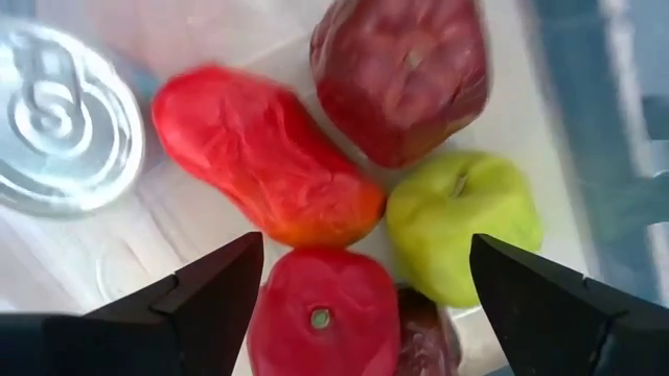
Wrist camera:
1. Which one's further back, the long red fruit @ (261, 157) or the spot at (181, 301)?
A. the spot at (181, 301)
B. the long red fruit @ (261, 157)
B.
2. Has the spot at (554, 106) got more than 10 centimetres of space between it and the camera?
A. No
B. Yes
B.
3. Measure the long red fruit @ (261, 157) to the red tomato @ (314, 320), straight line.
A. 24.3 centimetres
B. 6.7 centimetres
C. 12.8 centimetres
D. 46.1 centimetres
B.
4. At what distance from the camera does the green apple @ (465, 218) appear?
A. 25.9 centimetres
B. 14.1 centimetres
B.
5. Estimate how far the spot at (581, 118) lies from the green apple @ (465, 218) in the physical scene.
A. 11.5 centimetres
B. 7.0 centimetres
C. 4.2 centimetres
A.
